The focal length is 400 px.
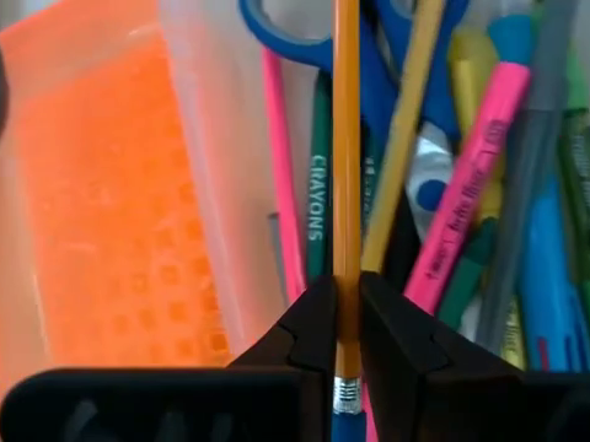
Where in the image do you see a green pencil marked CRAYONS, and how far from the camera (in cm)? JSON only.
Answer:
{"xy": [318, 184], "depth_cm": 14.6}

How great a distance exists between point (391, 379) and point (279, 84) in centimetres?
12.0

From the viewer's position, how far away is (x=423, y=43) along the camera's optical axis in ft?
0.369

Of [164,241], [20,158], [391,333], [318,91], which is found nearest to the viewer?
[391,333]

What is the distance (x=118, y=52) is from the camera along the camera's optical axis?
0.638ft

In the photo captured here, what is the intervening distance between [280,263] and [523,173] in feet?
0.291

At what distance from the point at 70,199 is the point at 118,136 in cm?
4.9

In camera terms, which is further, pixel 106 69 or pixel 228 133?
pixel 106 69

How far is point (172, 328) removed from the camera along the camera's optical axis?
0.184 metres

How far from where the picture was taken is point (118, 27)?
7.38 inches

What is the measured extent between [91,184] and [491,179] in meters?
0.189

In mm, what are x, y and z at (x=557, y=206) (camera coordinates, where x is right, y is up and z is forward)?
(76, 4, 110)

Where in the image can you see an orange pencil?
(346, 147)

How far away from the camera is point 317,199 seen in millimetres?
147

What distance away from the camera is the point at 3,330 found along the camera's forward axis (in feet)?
0.705

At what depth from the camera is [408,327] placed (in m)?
0.072

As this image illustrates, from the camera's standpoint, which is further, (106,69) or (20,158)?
(20,158)

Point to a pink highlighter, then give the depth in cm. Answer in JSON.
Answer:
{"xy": [481, 160], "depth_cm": 10.8}

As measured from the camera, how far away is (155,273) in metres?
0.189

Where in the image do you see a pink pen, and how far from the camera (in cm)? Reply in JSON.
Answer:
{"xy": [278, 160], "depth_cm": 15.3}

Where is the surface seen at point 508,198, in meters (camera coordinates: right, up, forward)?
(0.061, 0.007, 0.111)

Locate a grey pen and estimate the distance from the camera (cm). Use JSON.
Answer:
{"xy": [532, 160], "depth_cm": 10.8}

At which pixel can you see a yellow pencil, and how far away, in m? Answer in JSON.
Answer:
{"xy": [407, 123], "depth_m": 0.118}
